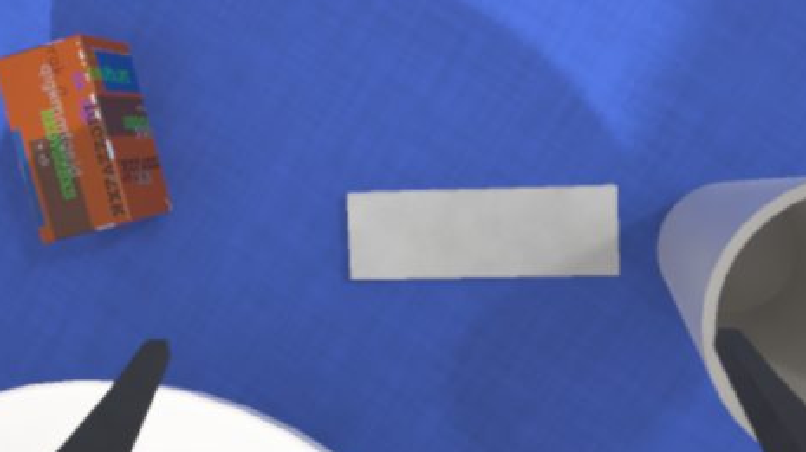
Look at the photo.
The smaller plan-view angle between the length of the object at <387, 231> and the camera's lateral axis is 2°.
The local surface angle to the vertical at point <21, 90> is 90°.
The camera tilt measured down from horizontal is 79°.
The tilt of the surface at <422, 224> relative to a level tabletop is 0°.
